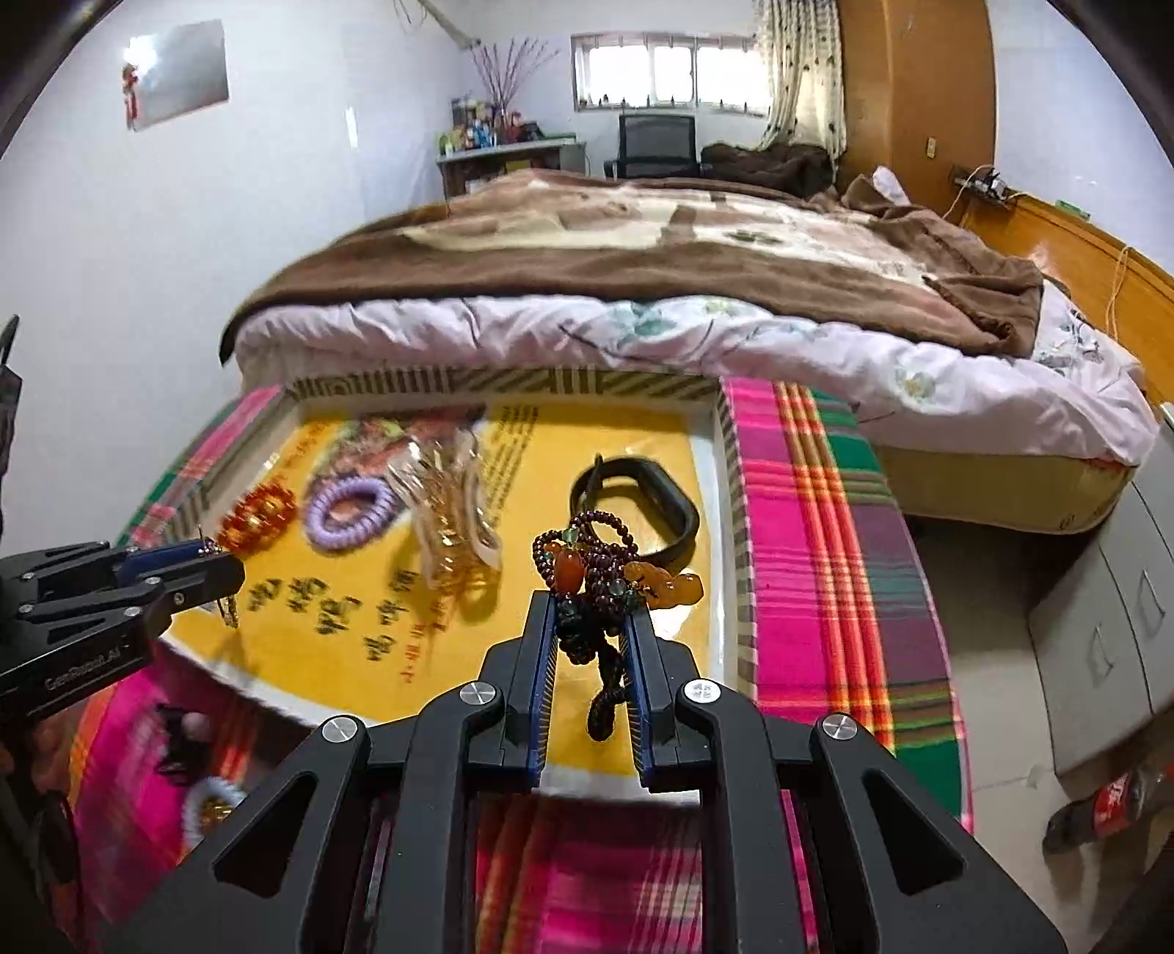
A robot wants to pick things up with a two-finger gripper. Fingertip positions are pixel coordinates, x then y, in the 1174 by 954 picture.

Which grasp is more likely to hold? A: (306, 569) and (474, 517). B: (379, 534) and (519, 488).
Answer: B

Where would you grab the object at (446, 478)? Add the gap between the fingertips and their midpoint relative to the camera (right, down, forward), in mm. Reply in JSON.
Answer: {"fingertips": [[385, 537], [515, 498]], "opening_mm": 66, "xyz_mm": [-63, 12, 206]}

